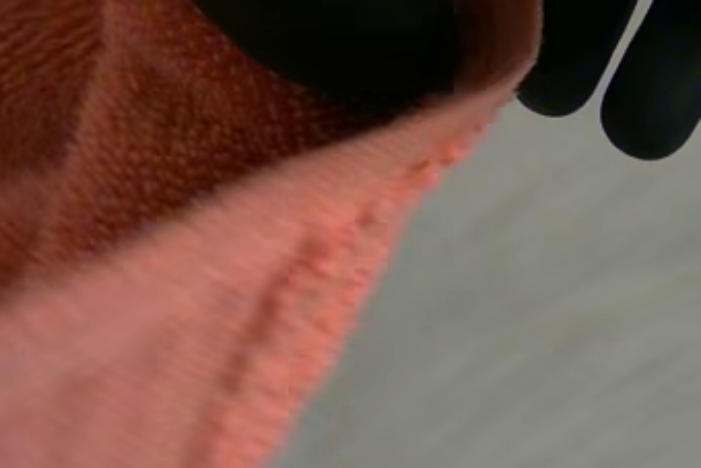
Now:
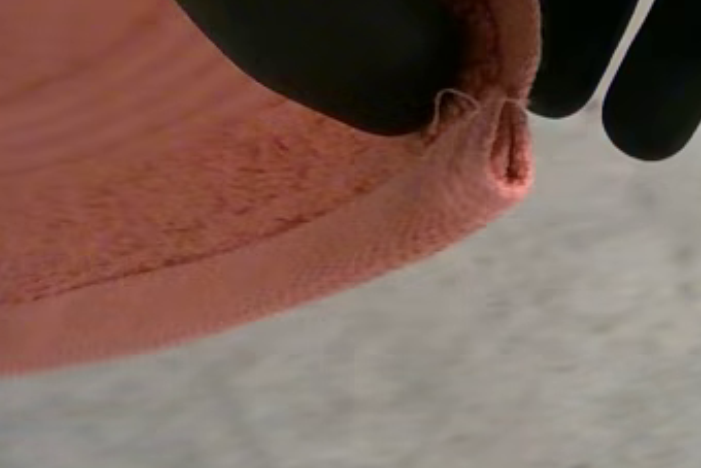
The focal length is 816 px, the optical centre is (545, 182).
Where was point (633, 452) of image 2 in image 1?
out of view
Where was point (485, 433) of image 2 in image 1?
out of view
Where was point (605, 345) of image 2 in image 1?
out of view
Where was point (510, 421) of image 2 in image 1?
out of view
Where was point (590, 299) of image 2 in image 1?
out of view
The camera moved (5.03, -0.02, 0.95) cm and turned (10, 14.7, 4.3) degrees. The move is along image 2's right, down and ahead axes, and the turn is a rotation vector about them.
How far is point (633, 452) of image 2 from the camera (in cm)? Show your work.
Match in image 1: out of view, so can't triangulate
Depth ≈ 58.2 cm
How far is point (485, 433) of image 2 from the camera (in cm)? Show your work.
Match in image 1: out of view, so can't triangulate
Depth ≈ 55.0 cm
